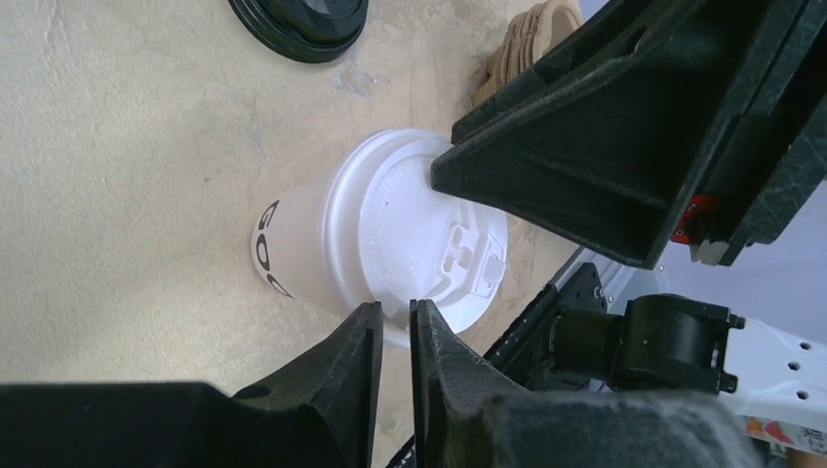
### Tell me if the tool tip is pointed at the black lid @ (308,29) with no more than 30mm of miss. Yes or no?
No.

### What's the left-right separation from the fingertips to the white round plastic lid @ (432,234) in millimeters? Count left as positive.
-13

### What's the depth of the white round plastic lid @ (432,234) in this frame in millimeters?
161

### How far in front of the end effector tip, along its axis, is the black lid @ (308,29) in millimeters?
164

